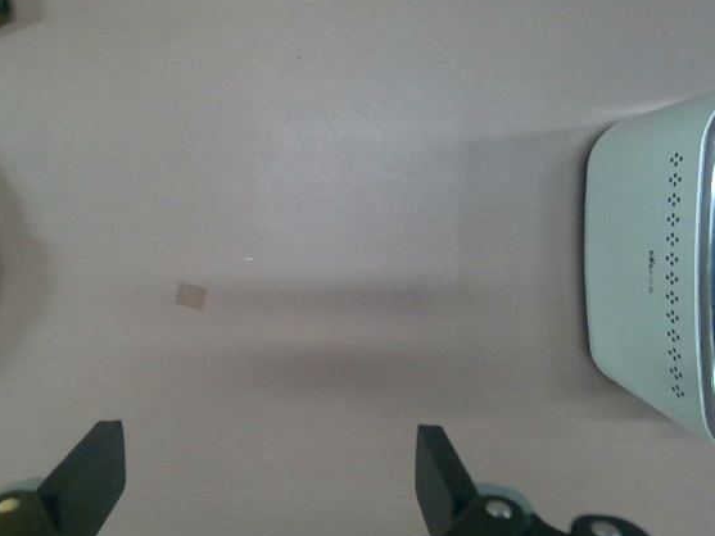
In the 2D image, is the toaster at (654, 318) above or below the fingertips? above
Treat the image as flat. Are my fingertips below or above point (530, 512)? above
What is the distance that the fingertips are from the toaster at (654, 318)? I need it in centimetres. 32.9 cm
